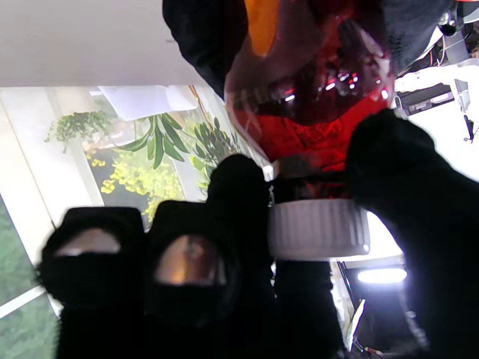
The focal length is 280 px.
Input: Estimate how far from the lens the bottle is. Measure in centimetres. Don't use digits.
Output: Eight centimetres.
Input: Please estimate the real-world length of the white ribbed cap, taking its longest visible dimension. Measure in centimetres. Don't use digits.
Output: Three centimetres.
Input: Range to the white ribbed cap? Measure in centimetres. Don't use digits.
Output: Eight centimetres.
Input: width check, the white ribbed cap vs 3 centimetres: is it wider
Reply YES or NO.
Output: NO.
